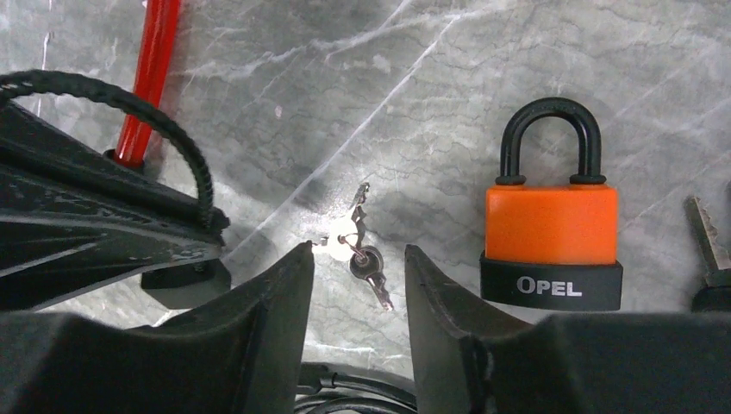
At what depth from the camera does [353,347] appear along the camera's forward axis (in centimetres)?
19.0

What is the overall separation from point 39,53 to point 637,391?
0.316 metres

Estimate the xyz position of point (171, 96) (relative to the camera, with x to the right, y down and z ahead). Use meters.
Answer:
(-0.106, -0.058, 0.196)

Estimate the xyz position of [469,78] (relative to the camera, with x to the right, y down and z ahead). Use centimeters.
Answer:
(3.7, -4.9, 14.4)

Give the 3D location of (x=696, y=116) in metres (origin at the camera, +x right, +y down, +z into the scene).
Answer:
(0.107, -0.029, 0.122)

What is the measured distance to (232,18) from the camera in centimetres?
17.4

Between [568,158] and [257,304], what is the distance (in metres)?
0.118

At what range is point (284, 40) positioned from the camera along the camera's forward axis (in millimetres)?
167

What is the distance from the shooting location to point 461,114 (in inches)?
5.82

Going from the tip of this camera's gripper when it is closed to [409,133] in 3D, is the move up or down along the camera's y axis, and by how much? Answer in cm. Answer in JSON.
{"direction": "up", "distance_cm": 4.9}

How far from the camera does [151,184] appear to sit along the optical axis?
0.435 ft

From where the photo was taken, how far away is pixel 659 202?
131mm

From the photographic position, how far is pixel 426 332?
0.247 ft

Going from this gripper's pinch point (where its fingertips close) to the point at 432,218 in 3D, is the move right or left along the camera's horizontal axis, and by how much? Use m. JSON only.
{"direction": "right", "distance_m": 0.032}

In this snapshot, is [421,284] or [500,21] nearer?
[421,284]

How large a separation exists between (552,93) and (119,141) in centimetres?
21.1

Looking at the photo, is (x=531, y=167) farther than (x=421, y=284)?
Yes

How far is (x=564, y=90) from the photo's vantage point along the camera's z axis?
13.3 cm

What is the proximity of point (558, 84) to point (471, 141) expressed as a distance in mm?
36

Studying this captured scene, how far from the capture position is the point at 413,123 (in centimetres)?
15.5

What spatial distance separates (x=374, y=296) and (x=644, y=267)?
11.0cm

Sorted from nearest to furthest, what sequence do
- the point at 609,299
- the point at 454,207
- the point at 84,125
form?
1. the point at 609,299
2. the point at 454,207
3. the point at 84,125

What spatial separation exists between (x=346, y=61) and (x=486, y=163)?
72 millimetres

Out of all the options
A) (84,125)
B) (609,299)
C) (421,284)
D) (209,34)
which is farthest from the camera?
(84,125)

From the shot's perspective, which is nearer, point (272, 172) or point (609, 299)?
point (609, 299)

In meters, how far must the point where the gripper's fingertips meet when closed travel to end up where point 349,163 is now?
0.043

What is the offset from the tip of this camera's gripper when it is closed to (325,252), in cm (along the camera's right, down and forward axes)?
(-1.7, 0.4, 3.5)
